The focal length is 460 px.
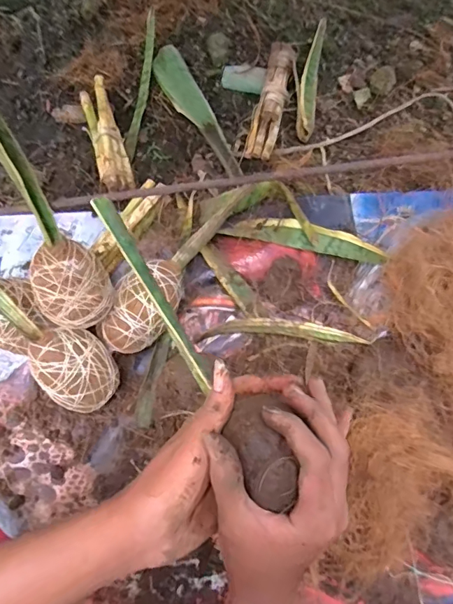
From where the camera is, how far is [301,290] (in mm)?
502

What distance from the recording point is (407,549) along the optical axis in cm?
43.0

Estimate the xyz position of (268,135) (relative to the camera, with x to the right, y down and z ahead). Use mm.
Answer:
(49, -196, 538)

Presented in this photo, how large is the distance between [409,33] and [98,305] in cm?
51.7

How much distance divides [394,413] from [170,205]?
324 mm

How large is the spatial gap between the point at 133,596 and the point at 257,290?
323 mm

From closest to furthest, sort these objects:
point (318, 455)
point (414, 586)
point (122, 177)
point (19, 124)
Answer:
point (318, 455) → point (414, 586) → point (122, 177) → point (19, 124)

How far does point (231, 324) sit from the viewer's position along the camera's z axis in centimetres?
49.6

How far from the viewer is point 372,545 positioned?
1.343 ft

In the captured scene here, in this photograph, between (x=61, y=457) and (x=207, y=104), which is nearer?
(x=61, y=457)

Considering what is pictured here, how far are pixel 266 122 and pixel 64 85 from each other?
262 millimetres

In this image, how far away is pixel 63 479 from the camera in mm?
473

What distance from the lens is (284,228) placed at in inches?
19.94

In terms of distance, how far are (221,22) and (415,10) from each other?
0.25 m

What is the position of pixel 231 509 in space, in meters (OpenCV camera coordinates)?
(0.003, 0.123, 0.271)

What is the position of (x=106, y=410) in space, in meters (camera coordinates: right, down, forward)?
(-0.126, 0.114, 0.484)

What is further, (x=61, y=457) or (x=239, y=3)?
(x=239, y=3)

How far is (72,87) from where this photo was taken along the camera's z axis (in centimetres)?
57.7

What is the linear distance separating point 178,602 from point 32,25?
2.311ft

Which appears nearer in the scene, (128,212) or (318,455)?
(318,455)

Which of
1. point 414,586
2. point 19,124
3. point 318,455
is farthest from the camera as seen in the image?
point 19,124

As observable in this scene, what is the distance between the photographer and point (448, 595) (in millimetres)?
445

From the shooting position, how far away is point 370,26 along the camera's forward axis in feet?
1.94
